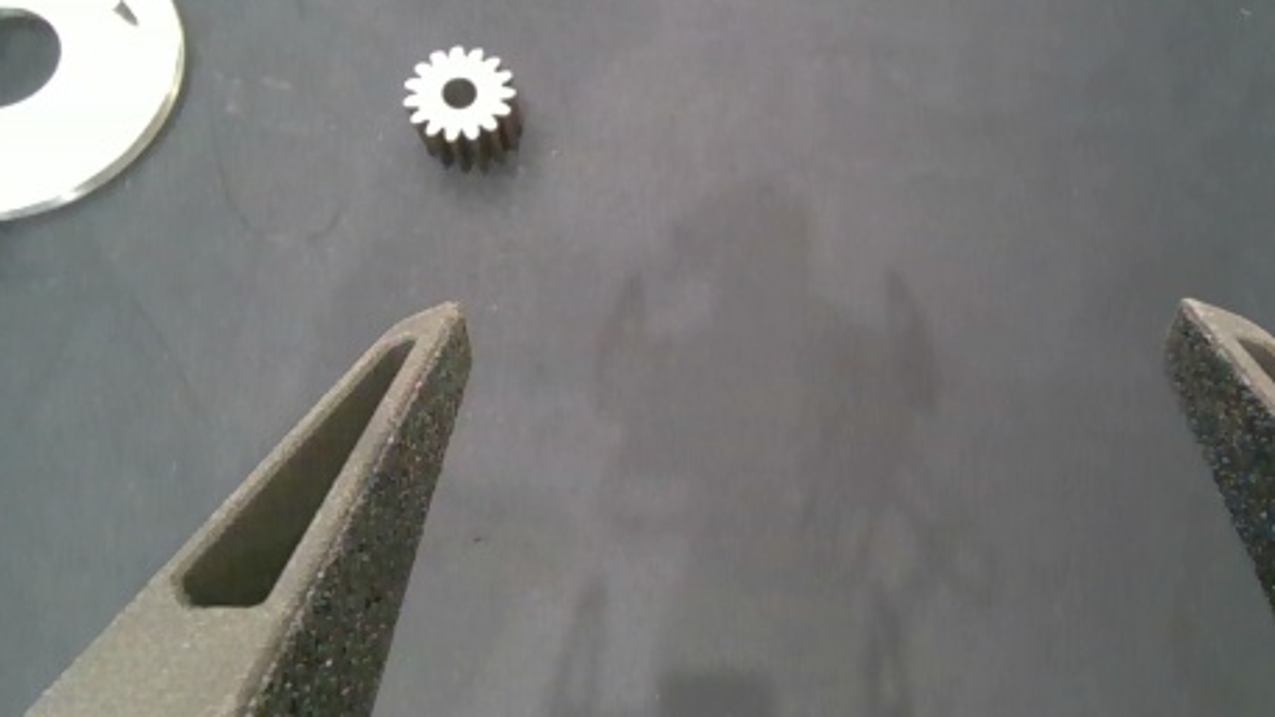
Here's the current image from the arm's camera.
the gear located at 464,107 real width	1.7 in.
distance camera to the gear located at 464,107	14.4 in.
